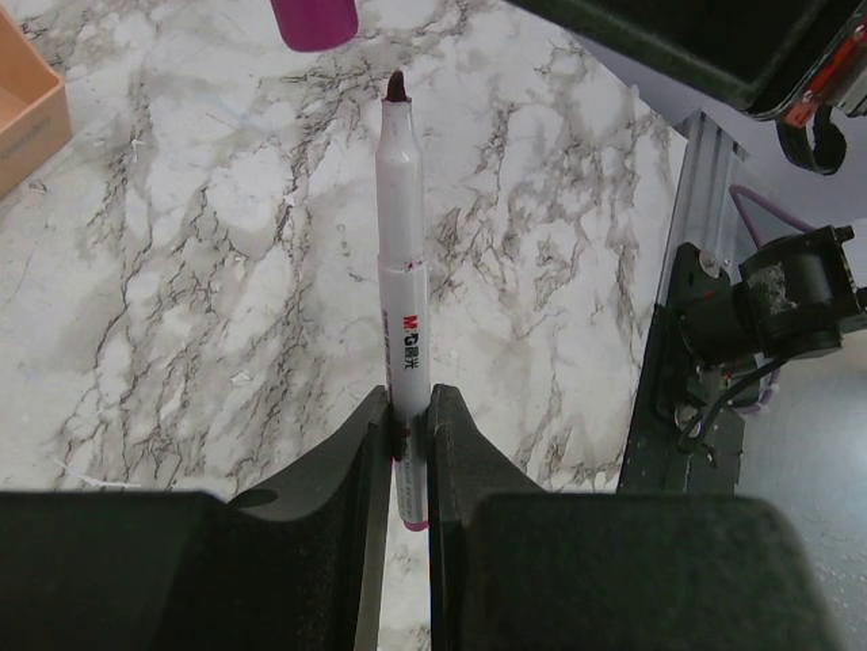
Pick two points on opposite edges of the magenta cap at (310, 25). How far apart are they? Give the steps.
Actual size ≈ 1.1 cm
Endpoints: (278, 25), (358, 25)
Size in the image = 358 - 278 = 80 px
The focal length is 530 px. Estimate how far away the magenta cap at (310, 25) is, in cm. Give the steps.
Distance = focal length · actual size / size in the image = 530 · 1.1 / 80 = 7.3 cm
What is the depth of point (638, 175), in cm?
54.2
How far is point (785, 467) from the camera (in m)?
0.505
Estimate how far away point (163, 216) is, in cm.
30.2
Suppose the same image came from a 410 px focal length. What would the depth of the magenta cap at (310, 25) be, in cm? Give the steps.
Distance = focal length · actual size / size in the image = 410 · 1.1 / 80 = 5.6 cm
